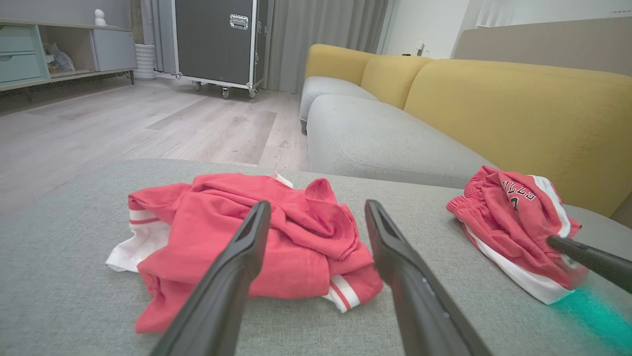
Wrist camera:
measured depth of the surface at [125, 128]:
1.35 metres
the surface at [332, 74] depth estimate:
2.55 metres
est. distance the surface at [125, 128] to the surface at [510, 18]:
2.45 metres
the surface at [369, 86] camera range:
2.24 metres
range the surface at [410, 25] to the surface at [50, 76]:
2.89 metres
